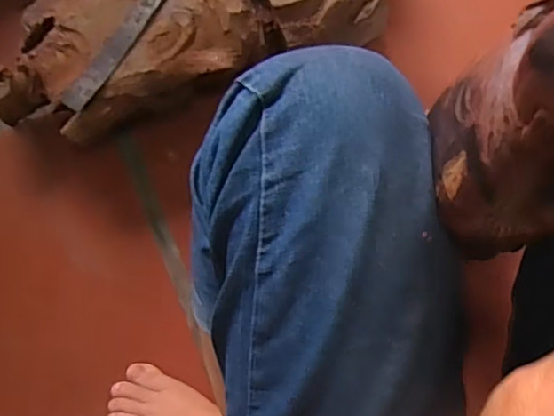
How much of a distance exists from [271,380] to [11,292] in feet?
1.334

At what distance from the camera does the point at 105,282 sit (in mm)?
596

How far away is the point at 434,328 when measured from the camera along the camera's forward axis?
29.2cm

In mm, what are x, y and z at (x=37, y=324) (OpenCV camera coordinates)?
(-237, 117, 587)

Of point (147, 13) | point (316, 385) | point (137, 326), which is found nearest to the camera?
point (316, 385)

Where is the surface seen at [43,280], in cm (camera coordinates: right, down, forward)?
(-23.2, 7.4, 59.3)

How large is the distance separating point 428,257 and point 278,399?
0.104 meters

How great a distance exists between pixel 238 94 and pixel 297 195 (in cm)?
6.6

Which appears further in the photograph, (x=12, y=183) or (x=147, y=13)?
(x=12, y=183)

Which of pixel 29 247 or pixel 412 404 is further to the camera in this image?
pixel 29 247

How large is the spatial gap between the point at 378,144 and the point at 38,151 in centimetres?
44.4

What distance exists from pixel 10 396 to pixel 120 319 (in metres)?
0.127

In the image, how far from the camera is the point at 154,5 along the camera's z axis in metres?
0.537

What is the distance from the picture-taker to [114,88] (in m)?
0.537

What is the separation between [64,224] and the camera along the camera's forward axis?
1.993 ft

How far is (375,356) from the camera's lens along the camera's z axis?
0.272 metres

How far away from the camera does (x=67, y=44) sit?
0.547 m

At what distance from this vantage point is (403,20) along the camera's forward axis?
23.79 inches

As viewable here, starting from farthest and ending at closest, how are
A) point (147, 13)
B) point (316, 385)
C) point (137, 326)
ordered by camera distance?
point (137, 326) > point (147, 13) > point (316, 385)

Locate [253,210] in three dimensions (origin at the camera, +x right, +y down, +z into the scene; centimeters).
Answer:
(-1.1, 0.2, 27.8)

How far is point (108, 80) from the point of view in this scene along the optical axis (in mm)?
535

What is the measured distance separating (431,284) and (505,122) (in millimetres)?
93

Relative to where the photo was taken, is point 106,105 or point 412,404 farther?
point 106,105
